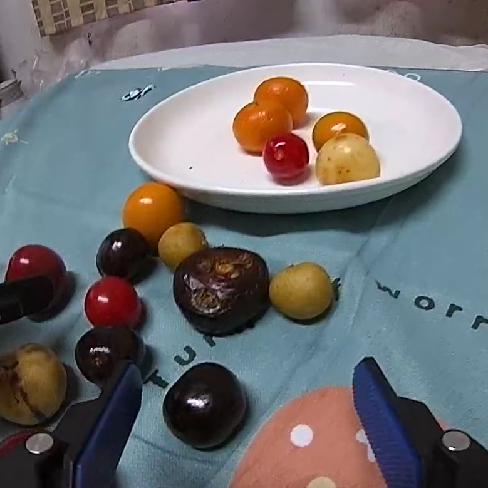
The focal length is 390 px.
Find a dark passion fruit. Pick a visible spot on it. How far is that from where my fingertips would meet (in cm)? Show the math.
Where the fingertips would meet: at (253, 373), depth ≈ 12.9 cm
Dark passion fruit: at (221, 290), depth ≈ 16.7 cm
Forward = object depth − fingertip depth = 16.7 − 12.9 = 3.8 cm
Right of the fingertips ≈ -1.4 cm
Down from the fingertips ≈ -2.6 cm
Distance = √(forward² + right² + down²) = √(3.8² + (-1.4)² + (-2.6)²) = 4.8 cm
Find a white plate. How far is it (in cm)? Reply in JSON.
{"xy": [412, 109], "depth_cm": 28.8}
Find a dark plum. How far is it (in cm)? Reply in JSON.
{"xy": [203, 404], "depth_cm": 12.7}
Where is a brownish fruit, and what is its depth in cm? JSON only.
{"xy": [25, 384], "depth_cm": 13.8}
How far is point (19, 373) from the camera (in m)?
0.14
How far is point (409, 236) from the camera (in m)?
0.20
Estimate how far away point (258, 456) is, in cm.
12.7
